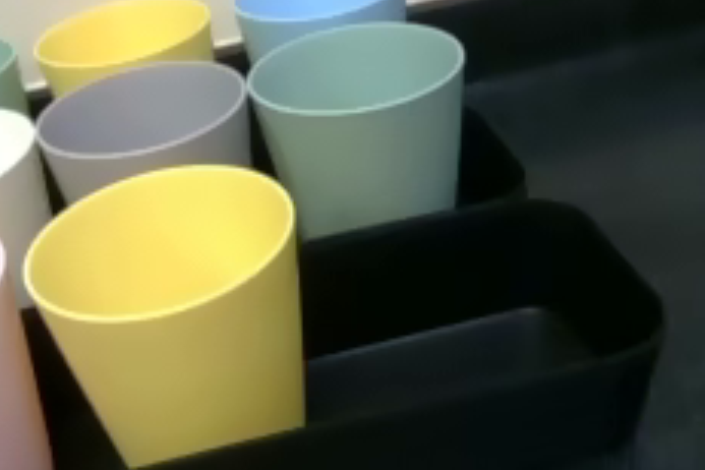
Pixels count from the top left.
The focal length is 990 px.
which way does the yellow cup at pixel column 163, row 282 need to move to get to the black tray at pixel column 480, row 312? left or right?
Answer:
Right
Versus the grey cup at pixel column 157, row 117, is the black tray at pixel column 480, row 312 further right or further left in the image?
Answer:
Right
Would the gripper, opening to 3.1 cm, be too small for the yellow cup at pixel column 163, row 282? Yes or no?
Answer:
Yes
